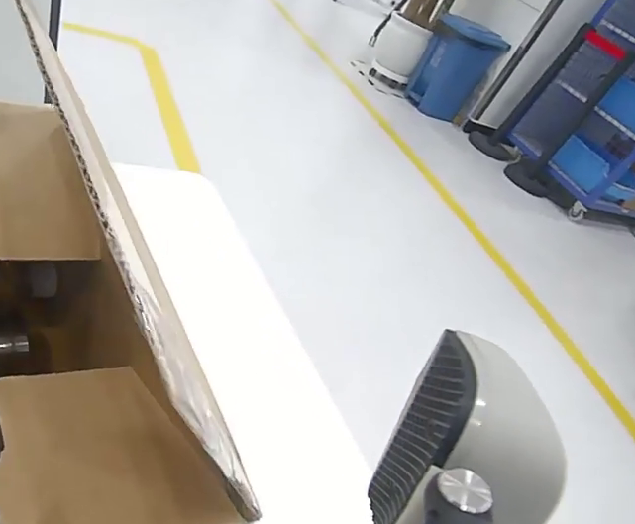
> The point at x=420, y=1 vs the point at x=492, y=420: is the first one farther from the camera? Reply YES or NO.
YES
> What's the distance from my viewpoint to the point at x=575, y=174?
2.92 m
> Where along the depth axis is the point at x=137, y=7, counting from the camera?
2.51 m
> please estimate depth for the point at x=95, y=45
2.04 m
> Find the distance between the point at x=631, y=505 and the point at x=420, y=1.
2.59 m
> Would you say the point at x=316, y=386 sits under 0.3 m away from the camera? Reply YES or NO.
NO
